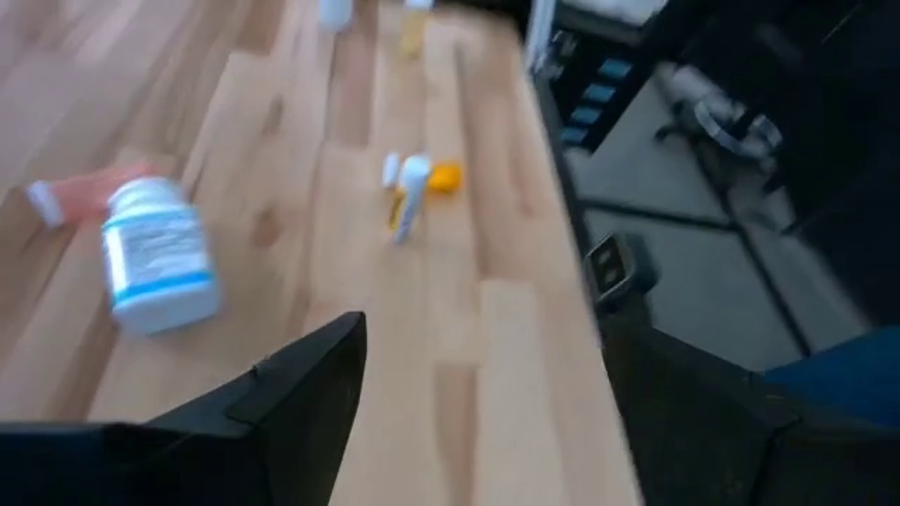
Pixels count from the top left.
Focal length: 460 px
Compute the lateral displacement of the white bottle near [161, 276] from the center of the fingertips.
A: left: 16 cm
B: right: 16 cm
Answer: A
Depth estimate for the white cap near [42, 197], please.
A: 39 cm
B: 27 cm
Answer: B
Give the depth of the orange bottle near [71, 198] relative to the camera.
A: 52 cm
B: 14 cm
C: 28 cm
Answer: C
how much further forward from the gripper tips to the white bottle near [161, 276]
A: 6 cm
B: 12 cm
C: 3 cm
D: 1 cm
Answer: B
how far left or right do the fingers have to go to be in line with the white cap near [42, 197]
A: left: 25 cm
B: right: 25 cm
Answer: A
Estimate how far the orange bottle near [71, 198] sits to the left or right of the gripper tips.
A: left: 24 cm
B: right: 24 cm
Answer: A
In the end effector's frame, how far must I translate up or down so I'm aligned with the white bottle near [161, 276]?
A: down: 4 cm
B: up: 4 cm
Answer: A
